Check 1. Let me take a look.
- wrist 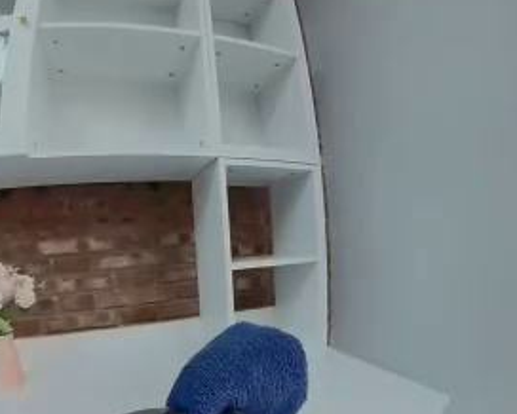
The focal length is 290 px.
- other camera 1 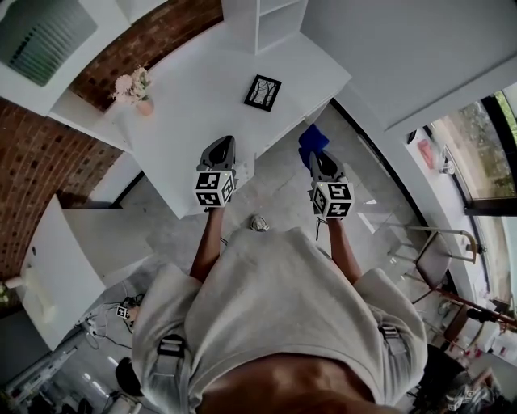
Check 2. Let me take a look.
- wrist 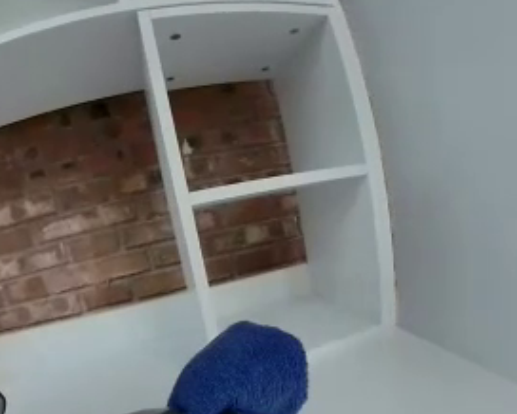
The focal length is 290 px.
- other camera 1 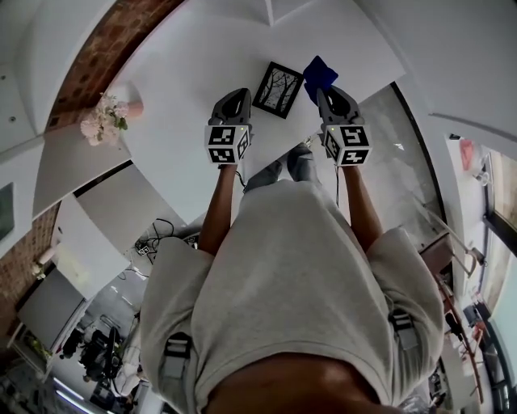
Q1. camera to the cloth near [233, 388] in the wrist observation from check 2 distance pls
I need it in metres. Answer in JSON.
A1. {"estimate_m": 0.093}

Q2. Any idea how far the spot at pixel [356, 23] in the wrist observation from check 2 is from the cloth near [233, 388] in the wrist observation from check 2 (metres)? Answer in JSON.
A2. {"estimate_m": 0.498}

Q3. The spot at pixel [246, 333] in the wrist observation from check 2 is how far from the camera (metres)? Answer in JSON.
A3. {"estimate_m": 0.113}

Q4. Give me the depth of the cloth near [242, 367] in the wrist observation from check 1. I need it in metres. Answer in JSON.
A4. {"estimate_m": 0.098}

